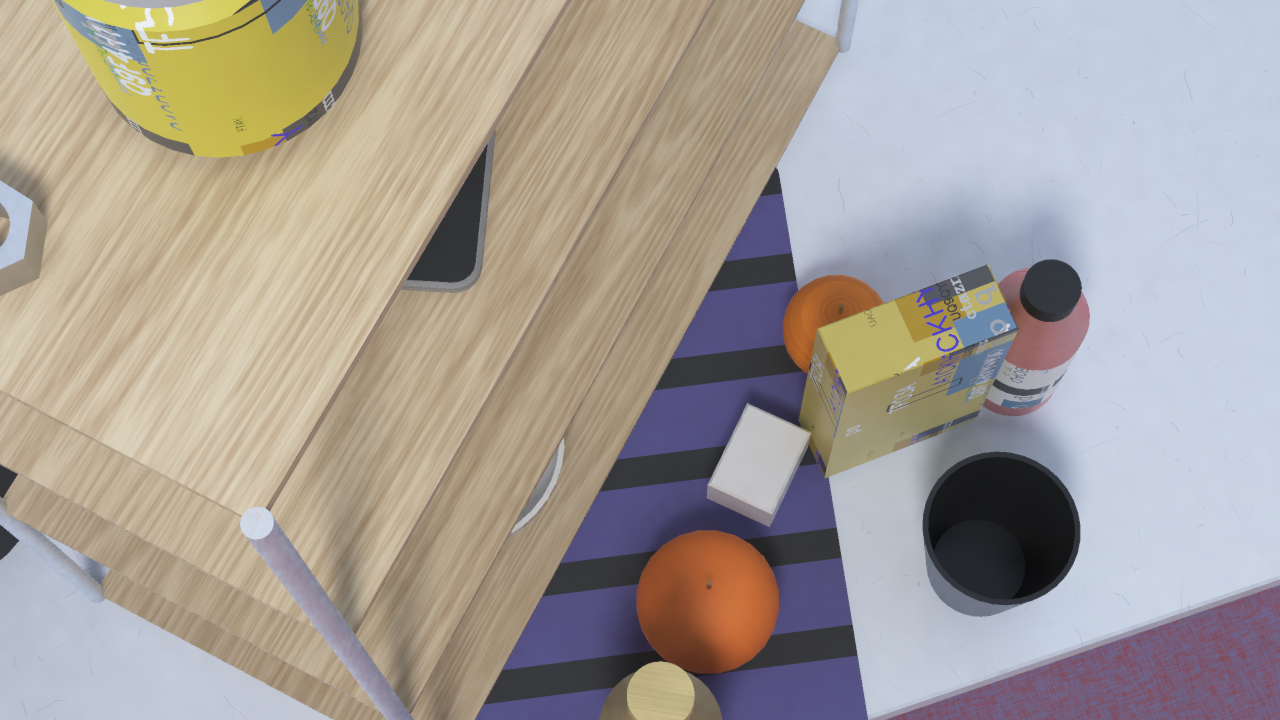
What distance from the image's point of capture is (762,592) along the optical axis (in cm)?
113.9

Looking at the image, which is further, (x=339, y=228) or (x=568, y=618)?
(x=568, y=618)

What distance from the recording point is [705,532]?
3.798ft

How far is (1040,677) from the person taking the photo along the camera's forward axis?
1.830 meters

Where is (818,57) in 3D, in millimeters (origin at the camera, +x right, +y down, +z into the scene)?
(108, -183, 1301)

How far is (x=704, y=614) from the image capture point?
112.7 cm

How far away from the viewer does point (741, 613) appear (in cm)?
113.0

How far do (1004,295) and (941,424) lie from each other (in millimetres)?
100

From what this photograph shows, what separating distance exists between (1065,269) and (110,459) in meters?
0.515

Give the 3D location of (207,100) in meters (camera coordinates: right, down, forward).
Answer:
(-0.126, -0.075, 0.626)

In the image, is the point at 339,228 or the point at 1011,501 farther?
the point at 1011,501

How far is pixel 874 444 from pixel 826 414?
0.061m

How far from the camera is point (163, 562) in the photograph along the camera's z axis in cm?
101.4

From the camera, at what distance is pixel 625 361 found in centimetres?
124.1

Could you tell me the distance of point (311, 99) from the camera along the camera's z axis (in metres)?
0.654

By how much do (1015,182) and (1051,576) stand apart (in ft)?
0.867

